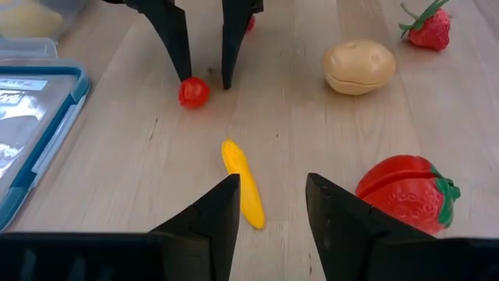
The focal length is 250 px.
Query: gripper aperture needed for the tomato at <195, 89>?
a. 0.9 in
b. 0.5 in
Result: a.
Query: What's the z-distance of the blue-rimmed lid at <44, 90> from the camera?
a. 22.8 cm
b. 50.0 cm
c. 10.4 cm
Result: a.
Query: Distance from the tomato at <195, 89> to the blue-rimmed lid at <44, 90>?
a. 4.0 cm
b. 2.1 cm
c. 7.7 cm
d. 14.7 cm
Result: d.
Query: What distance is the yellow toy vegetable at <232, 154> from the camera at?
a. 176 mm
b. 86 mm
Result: a.
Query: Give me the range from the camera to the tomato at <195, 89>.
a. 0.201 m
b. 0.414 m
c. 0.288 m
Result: a.
